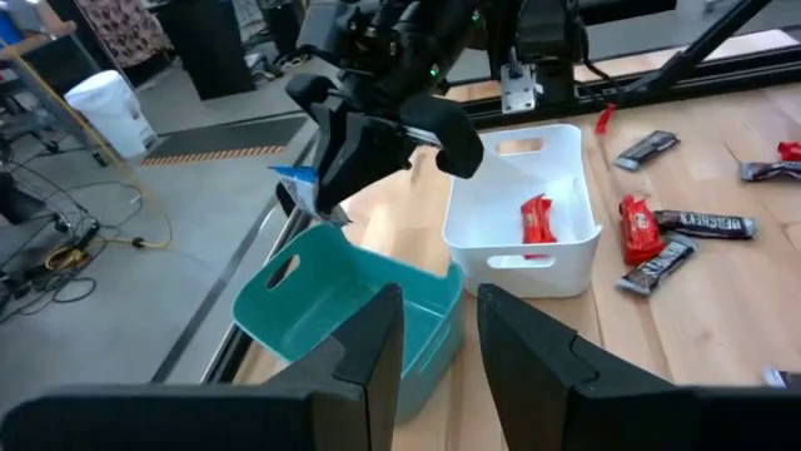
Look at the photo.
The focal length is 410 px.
The TCP must translate sideways to align with the red candy located at (643,244), by 21.9 centimeters to the right.
The estimated depth of the red candy located at (643,244) from the camera is 38.6 centimeters.
